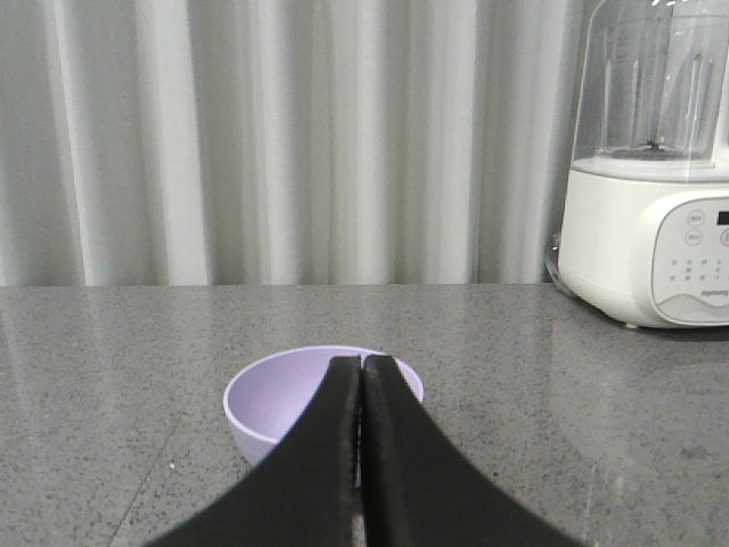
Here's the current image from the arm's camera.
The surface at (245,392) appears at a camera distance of 39.6 centimetres.
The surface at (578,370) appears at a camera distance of 52.7 centimetres.
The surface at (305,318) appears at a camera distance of 65.6 centimetres.
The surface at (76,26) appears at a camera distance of 70.2 centimetres.
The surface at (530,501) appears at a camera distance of 35.6 centimetres.
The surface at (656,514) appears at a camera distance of 34.6 centimetres.
